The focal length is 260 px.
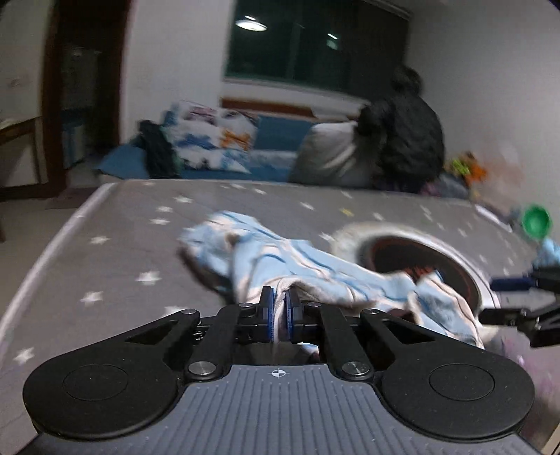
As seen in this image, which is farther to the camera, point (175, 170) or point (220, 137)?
point (220, 137)

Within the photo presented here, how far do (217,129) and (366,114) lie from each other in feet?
3.116

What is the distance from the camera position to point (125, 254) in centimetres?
31.4

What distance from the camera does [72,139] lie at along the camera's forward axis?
220.1 centimetres

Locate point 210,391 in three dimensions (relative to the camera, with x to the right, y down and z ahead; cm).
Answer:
(-1.7, 4.0, 5.5)

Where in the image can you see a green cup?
(535,220)

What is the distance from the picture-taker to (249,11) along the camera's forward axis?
6.255 feet

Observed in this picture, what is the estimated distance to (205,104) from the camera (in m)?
1.771

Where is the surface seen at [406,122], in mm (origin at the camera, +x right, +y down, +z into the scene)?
(655, -564, 1167)

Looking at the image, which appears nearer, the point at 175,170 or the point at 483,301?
the point at 483,301

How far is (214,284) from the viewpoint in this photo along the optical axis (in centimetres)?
29.1

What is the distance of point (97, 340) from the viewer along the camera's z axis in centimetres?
19.3

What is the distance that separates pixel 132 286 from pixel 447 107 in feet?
9.110

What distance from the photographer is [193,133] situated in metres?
1.565

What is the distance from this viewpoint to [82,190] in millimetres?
1919

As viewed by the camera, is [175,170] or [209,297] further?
[175,170]

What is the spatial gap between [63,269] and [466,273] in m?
0.653

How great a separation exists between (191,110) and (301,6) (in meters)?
1.758

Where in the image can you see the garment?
(280, 259)
